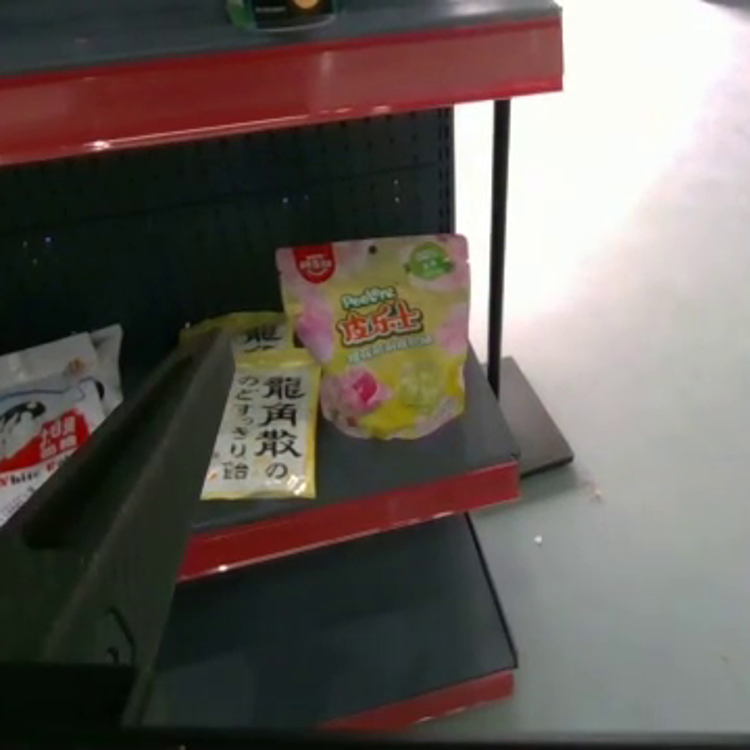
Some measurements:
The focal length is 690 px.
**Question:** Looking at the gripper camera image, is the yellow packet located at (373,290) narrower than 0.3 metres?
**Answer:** Yes

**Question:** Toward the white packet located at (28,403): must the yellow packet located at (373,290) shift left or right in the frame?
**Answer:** Left

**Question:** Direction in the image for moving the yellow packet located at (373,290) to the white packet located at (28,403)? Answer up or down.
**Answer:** Down

